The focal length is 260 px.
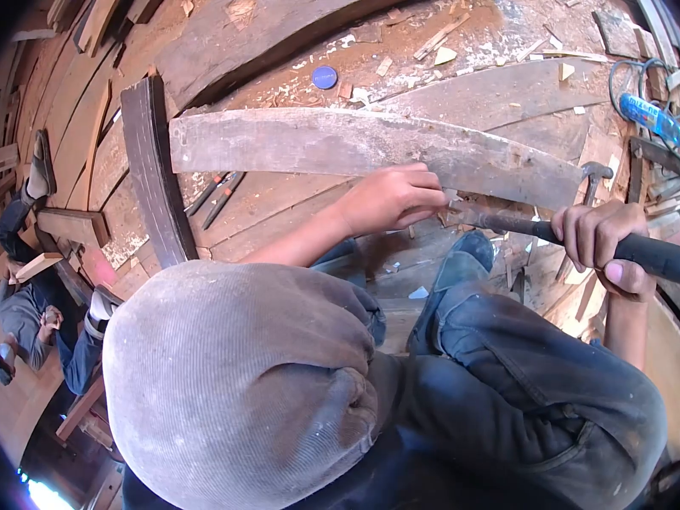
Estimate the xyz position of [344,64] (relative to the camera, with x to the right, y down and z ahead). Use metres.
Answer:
(0.004, -0.299, 0.329)

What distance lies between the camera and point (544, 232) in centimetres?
18.6

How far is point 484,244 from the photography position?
44.4 cm

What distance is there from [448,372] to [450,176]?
0.928 ft

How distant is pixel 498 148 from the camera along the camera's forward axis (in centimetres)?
32.1

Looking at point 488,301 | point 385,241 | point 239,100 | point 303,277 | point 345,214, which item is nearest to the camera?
point 303,277

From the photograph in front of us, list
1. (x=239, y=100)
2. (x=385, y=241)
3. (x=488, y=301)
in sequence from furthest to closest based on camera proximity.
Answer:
(x=385, y=241) → (x=239, y=100) → (x=488, y=301)

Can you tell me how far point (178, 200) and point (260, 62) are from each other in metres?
0.334

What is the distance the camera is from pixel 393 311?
0.523m

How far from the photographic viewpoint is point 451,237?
479 mm

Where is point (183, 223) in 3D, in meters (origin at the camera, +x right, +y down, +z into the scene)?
(-0.345, -0.067, 0.498)

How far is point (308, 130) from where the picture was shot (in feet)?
1.103

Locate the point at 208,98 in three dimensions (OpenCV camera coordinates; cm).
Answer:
(-23.1, -26.9, 34.8)

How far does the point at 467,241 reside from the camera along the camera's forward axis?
1.480 ft

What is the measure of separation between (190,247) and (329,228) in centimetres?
40.6

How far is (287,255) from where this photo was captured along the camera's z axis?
0.281m

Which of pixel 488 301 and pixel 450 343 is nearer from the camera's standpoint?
pixel 488 301

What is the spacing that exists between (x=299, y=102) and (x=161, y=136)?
0.299m

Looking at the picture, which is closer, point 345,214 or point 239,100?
point 345,214

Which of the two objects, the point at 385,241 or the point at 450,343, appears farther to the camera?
the point at 385,241

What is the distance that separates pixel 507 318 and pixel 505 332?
0.019 metres

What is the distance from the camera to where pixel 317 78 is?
33.6 centimetres

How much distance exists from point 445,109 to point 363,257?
0.319m
